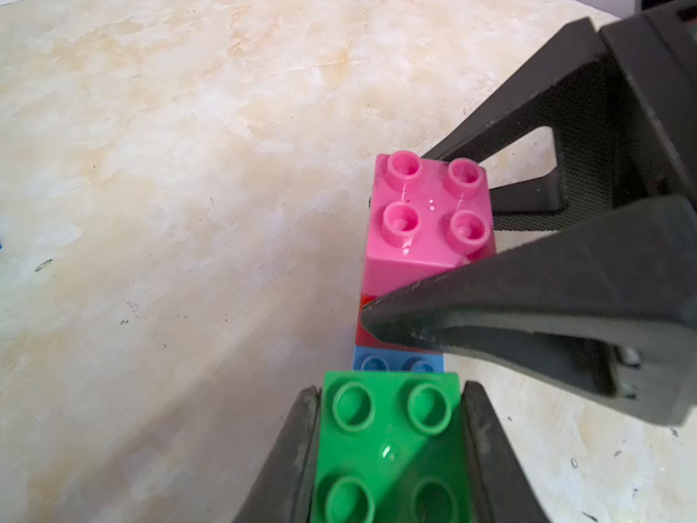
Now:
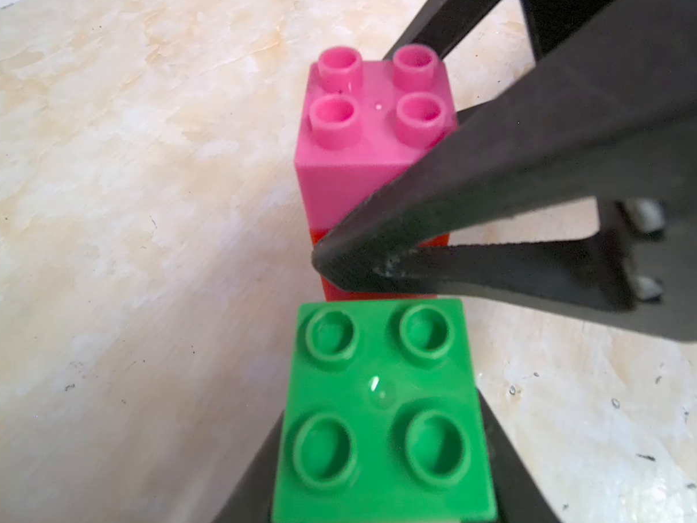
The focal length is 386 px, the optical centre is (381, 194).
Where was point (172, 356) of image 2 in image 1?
[208, 319]
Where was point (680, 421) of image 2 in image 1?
[628, 494]
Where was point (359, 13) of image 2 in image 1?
[421, 49]
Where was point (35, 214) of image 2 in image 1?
[117, 169]
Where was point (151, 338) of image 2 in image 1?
[194, 299]
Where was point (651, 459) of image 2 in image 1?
[594, 520]
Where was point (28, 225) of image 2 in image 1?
[111, 177]
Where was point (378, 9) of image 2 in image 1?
[440, 49]
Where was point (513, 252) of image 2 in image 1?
moved
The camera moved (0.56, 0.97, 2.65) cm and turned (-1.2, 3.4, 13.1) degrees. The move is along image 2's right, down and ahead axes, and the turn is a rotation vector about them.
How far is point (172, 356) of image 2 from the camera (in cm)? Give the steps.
In image 1: (208, 319)
Lens distortion: small, but non-square pixels can throw off triangulation
Depth ≈ 16.3 cm
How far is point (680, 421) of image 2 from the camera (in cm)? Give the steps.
In image 1: (628, 494)
Lens distortion: small, but non-square pixels can throw off triangulation
Depth ≈ 14.9 cm
